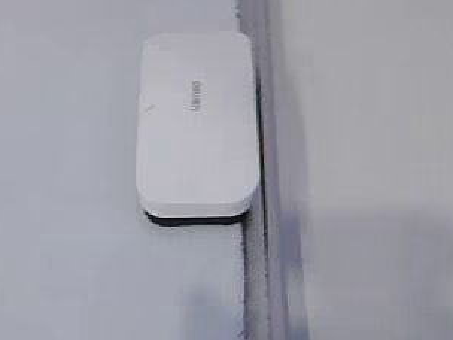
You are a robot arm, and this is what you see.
- I'm wondering whether the white eraser @ (197, 146) is less wide than 110 millimeters.
= Yep.
